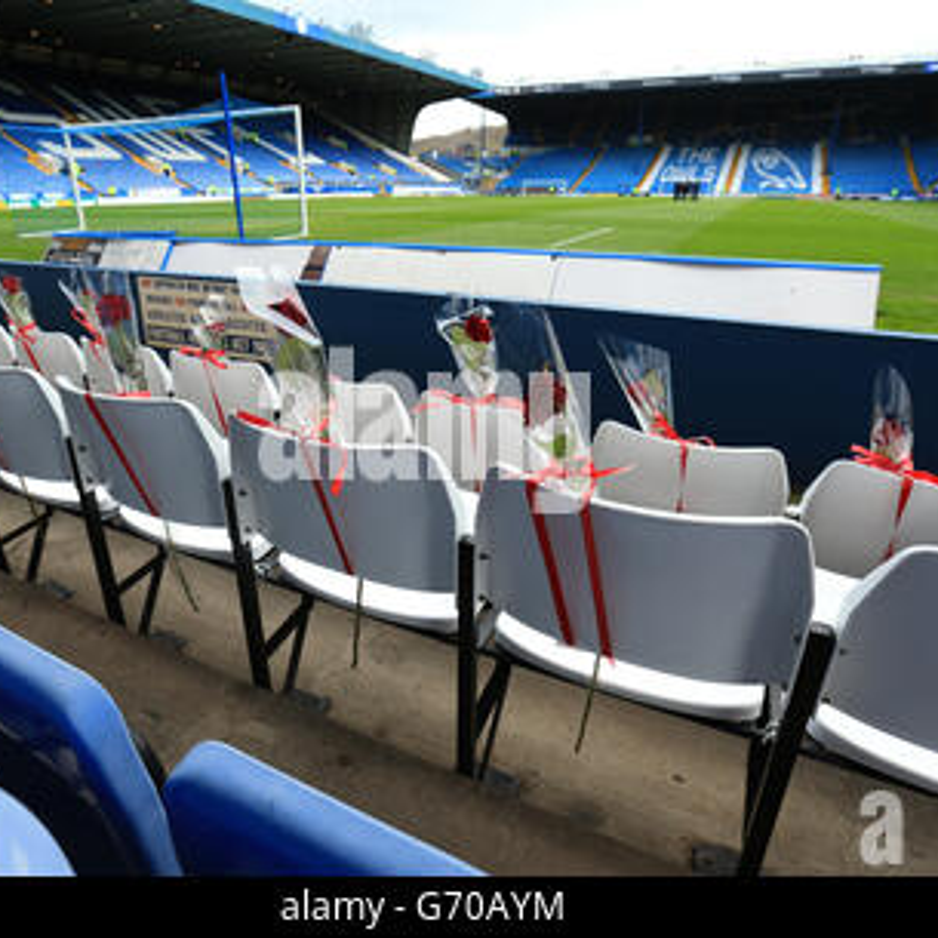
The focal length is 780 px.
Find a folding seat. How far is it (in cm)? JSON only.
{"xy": [659, 619], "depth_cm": 98.2}
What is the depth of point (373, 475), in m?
1.09
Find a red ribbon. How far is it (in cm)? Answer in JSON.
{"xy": [588, 548], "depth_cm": 97.1}
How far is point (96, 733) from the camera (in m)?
0.61
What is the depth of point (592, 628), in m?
1.05
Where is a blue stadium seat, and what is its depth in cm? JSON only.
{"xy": [16, 721], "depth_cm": 64.2}
